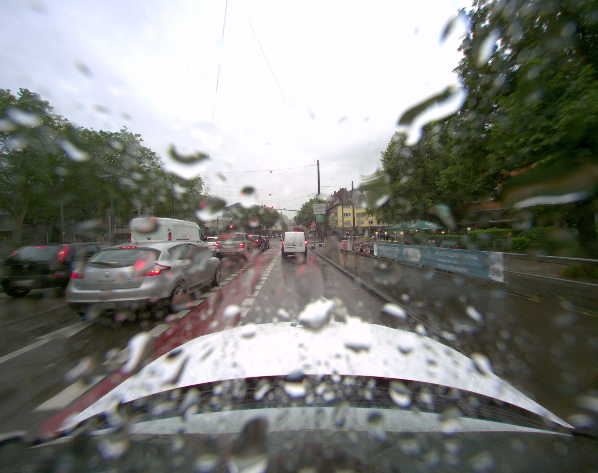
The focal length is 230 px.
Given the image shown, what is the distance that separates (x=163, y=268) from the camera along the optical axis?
4480mm

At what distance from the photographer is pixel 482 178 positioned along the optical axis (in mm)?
9909

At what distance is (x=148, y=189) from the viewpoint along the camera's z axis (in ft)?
127

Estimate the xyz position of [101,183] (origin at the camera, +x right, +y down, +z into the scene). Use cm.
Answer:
(-3587, -955, 4306)

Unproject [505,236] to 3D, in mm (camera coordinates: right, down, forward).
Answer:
(21249, -29, 23074)

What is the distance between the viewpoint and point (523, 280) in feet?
33.0

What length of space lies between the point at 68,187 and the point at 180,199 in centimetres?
2209

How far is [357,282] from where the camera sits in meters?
7.36

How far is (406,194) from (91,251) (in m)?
34.5

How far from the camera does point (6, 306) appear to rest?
5553 mm

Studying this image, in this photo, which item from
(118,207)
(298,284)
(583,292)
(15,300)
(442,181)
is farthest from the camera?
(118,207)

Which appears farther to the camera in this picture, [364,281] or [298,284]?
[298,284]

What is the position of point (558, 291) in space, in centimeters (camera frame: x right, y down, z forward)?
(943, 198, 810)

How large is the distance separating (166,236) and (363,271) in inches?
370

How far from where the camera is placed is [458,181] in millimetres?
10350

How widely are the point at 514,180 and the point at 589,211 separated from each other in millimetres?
3987

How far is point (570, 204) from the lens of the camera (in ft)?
34.8

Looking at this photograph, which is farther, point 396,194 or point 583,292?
point 396,194

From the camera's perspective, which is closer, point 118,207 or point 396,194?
point 396,194

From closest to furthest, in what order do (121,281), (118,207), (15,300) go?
(121,281)
(15,300)
(118,207)

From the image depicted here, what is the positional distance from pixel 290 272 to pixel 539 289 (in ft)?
38.0

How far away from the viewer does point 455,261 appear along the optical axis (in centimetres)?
687

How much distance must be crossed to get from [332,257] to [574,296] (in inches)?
983
